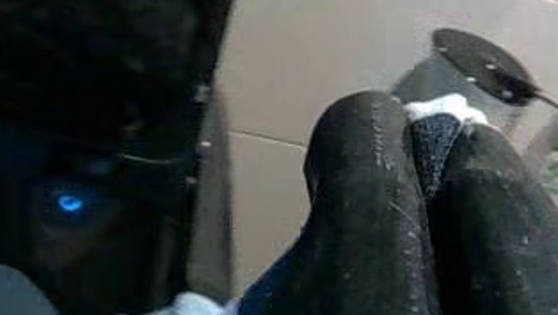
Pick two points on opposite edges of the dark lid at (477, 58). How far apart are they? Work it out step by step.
Actual size ≈ 12.8 cm
Edge pixels: (436, 31), (531, 95)
Size in the image = √((531 − 436)² + (95 − 31)²) = 115 px
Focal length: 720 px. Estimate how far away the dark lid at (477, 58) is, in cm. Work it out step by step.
Distance = focal length × actual size ÷ size in the image = 720 × 12.8 ÷ 115 = 80.1 cm
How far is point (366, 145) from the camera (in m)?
0.081
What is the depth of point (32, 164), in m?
0.526
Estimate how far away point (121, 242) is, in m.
0.539
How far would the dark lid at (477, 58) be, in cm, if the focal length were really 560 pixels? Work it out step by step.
Distance = focal length × actual size ÷ size in the image = 560 × 12.8 ÷ 115 = 62.3 cm
